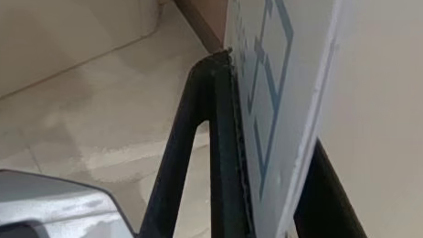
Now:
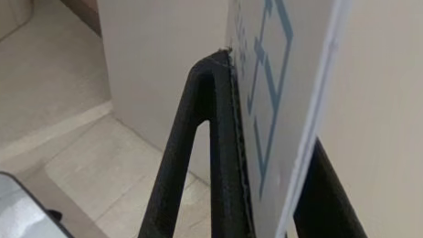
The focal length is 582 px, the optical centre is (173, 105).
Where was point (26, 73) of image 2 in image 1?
[139, 86]
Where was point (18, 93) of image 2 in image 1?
[128, 104]
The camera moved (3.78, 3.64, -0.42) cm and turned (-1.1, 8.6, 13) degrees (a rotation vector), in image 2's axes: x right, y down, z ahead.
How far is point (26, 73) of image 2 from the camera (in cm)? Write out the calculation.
Same point in image 1: (139, 86)
Lens distortion: small
With the camera's turn undone = (139, 86) rotated by (1.1, -8.6, -13) degrees = (46, 93)
Shift in x = 46 - 26 = 20 px
Pixels from centre = 46 - 173 = -127 px
Depth = (focal length * move right - pixels from centre * move ahead) / shift = (582 * 3.78 - (-127) * (-0.42)) / 20 = (2199.96 - 53.34) / 20 = 2146.62 / 20 = 107.3 cm
